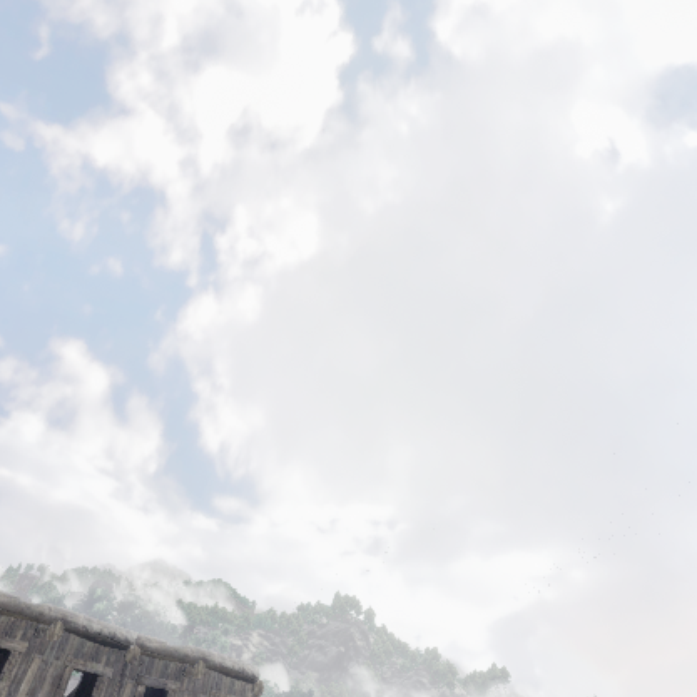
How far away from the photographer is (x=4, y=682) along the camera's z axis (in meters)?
13.4

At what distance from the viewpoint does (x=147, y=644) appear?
16039mm

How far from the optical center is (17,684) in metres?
13.6

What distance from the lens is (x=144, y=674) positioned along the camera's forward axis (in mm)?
15773

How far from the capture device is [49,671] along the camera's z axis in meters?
14.2

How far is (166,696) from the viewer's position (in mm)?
15969

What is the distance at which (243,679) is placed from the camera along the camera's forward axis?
58.2 feet

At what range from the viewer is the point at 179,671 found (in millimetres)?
16463
